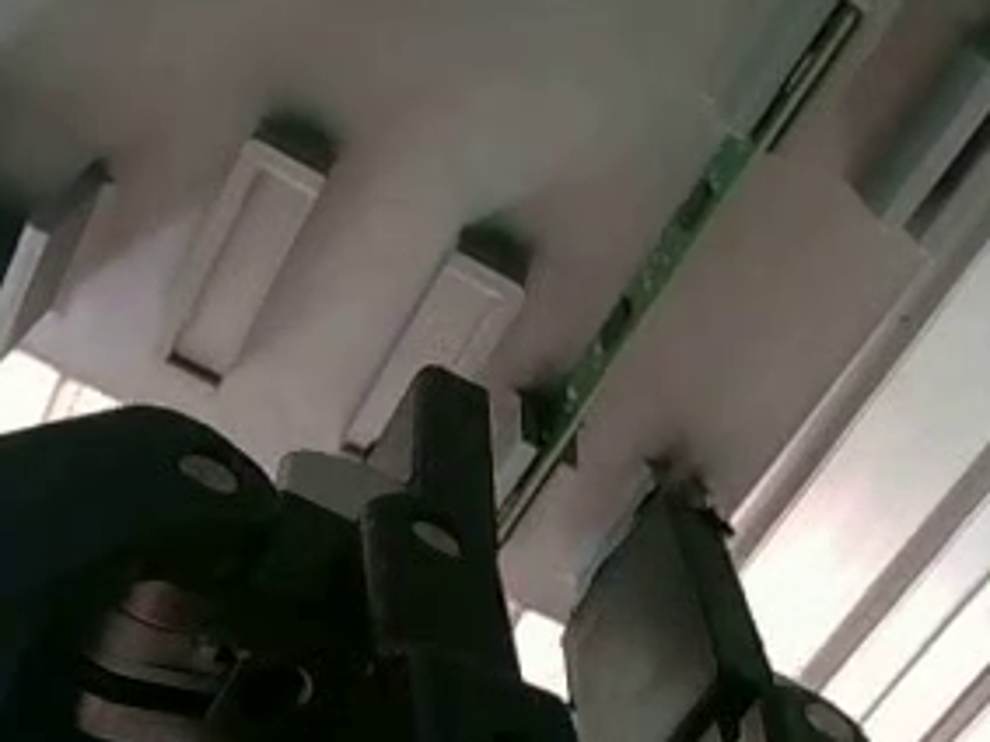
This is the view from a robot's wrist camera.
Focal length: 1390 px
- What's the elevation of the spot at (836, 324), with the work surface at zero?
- 0.0 cm
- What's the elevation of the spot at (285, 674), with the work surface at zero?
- 19.9 cm
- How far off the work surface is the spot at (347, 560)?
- 19.0 cm
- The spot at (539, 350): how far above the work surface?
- 0.0 cm
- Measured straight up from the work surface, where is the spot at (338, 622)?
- 19.5 cm
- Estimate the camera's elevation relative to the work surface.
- 29.2 cm
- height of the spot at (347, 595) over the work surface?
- 19.3 cm
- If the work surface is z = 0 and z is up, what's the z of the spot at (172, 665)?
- 20.2 cm
